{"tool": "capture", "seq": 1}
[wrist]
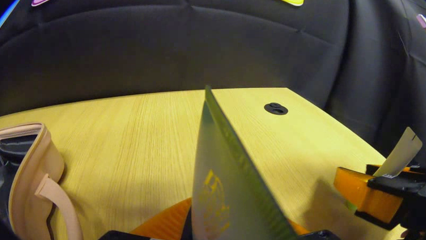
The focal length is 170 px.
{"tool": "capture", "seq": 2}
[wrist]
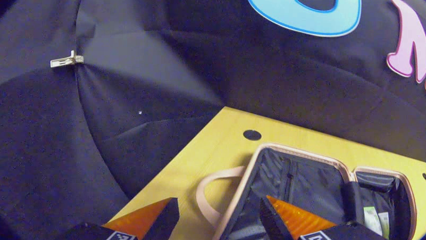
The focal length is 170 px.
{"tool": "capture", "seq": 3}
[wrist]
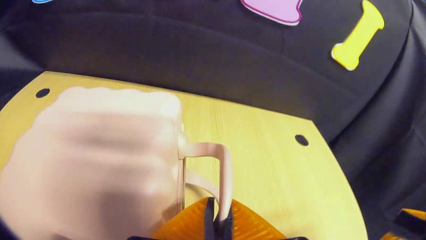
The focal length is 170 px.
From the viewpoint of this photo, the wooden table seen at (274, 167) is 41.6 cm away.
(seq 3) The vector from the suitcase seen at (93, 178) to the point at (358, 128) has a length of 94.2 cm.
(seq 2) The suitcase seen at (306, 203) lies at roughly 23.7 cm from the camera.
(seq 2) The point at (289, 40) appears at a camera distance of 35.7 cm.
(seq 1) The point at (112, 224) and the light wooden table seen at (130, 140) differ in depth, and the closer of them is the point at (112, 224).
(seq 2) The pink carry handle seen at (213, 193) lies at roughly 31.5 cm from the camera.
